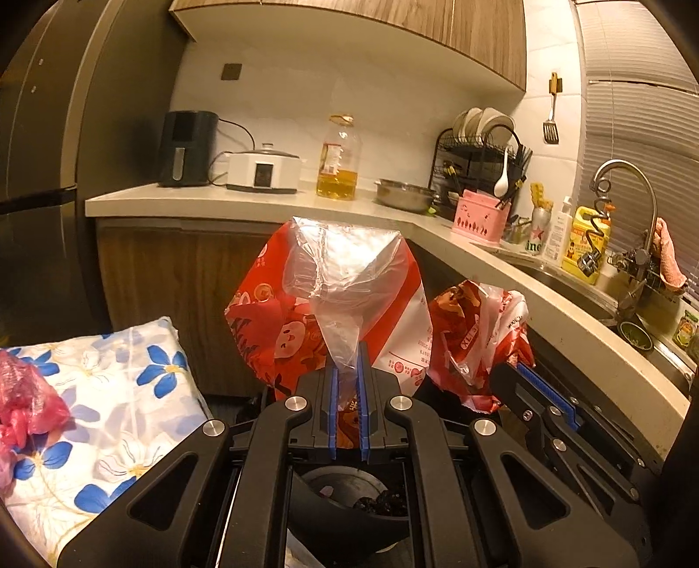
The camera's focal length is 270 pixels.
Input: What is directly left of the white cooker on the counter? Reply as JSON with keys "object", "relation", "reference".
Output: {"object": "black appliance", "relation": "left of", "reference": "white cooker"}
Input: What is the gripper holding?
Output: It is holding a crumpled red and clear plastic bag or wrapper.
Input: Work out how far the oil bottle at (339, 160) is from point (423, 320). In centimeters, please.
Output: 93.0 cm
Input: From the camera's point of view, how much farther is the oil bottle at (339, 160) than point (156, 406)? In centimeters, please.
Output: 70.1 cm
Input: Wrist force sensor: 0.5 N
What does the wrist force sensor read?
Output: The wrist force sensor reads 0.5 N.
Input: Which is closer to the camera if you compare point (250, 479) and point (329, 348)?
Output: point (250, 479)
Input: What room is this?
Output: It is a kitchen.
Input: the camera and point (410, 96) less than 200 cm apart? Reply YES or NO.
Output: YES
